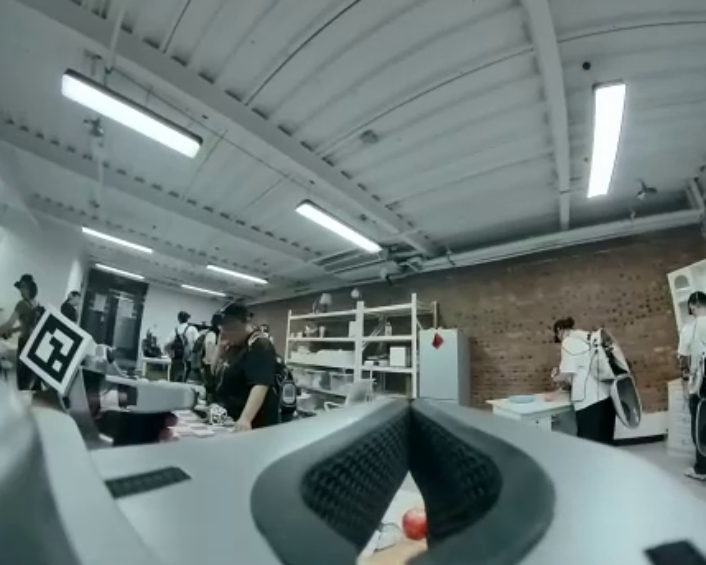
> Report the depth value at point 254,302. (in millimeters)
6687
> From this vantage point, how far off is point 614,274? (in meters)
2.01
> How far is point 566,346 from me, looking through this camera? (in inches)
63
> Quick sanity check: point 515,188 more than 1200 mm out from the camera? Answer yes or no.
Yes
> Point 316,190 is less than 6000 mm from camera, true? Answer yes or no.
Yes
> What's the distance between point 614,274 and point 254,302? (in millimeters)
7483
